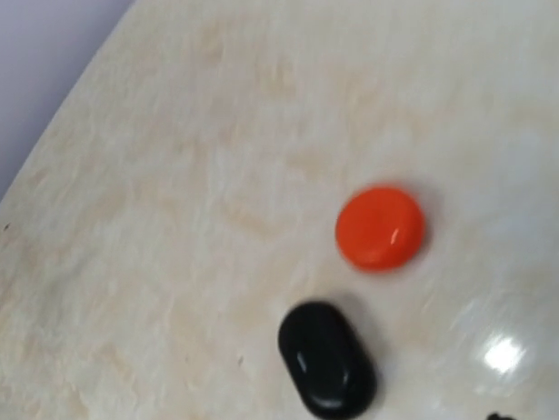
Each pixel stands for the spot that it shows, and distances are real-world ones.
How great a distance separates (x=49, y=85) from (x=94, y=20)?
133 mm

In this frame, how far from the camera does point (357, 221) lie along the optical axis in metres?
0.24

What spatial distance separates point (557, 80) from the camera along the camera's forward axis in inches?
9.07

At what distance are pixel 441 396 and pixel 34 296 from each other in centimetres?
41.4

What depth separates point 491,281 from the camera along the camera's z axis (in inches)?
8.27

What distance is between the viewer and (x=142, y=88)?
0.52 metres

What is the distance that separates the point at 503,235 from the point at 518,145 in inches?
2.03

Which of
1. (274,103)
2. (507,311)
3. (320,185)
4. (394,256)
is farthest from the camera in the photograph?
(274,103)

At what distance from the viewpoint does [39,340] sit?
0.41m

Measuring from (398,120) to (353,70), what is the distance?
66 mm

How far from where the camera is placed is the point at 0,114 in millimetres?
653

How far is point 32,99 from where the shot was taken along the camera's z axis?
0.68 m

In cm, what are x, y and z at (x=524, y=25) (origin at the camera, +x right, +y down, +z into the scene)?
(15.2, -11.4, 25.7)

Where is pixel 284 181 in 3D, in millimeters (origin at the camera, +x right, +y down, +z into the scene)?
(4, -20, 316)

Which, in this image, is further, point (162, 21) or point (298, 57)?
point (162, 21)

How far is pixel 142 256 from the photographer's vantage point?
371mm

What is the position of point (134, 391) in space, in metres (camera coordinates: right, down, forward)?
(-0.103, 0.129, 0.308)

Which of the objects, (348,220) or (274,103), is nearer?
(348,220)

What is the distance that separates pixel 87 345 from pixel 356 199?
0.845ft

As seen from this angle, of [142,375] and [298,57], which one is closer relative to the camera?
[142,375]

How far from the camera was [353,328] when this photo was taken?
0.789 ft

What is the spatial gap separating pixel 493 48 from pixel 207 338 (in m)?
0.26

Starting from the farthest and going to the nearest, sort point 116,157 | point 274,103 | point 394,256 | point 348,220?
point 116,157 → point 274,103 → point 348,220 → point 394,256
